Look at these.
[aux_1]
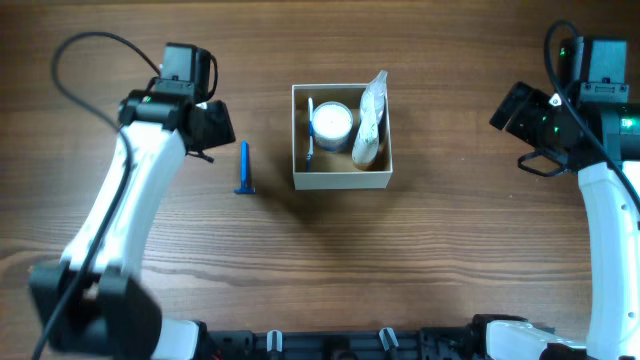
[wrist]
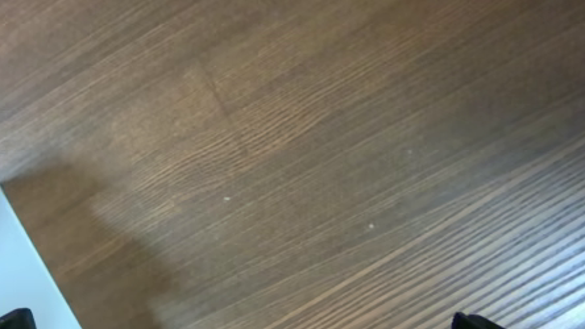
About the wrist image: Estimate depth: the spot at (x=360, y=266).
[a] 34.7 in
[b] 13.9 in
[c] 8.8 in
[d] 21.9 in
[b]
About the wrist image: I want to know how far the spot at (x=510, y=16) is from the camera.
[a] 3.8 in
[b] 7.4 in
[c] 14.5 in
[c]
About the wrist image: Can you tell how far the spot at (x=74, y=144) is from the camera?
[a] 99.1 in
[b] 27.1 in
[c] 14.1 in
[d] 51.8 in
[c]
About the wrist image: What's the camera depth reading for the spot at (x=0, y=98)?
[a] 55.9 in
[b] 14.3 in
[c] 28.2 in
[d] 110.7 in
[b]
